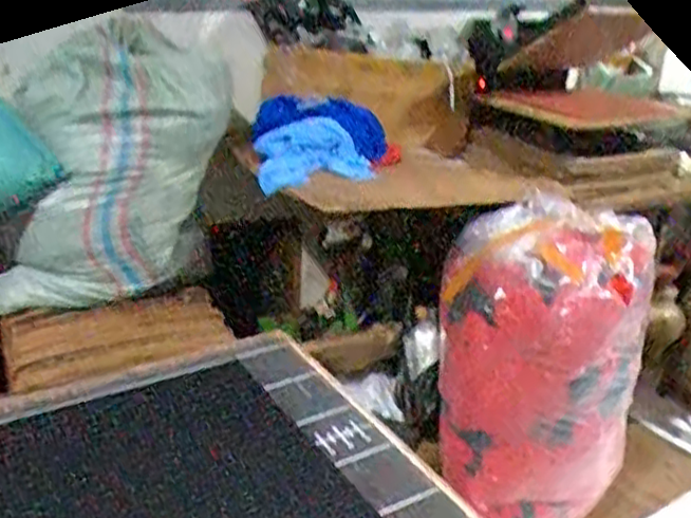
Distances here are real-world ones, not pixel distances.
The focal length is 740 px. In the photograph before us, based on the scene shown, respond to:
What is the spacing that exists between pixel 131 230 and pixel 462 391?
84.2 cm

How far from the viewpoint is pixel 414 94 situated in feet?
7.186

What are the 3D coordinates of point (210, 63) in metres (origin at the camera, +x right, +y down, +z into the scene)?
(-0.285, -0.412, 1.563)

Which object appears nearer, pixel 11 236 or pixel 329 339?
pixel 11 236

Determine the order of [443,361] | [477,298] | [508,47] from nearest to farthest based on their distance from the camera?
[477,298] → [443,361] → [508,47]

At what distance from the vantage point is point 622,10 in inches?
91.33

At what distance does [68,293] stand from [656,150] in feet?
5.527

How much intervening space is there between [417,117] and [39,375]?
50.38 inches

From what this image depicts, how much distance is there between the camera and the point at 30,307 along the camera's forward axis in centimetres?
169.1

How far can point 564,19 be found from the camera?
6.973 ft

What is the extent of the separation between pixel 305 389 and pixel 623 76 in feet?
6.361

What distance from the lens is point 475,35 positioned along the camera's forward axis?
7.396 feet

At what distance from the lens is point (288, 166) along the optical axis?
5.689 feet

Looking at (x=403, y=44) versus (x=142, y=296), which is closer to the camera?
(x=142, y=296)

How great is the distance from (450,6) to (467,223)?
29.62 inches

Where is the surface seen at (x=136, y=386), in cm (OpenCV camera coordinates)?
(-31.0, 18.9, 109.9)

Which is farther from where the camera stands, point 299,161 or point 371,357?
point 371,357

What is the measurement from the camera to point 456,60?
7.348ft

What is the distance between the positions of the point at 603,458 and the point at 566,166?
30.00 inches

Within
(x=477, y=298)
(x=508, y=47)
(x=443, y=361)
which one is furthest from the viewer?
(x=508, y=47)

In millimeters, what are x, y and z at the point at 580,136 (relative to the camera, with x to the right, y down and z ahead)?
(637, -331, 2006)

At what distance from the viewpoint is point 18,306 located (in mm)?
1697

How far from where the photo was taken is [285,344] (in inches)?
46.15
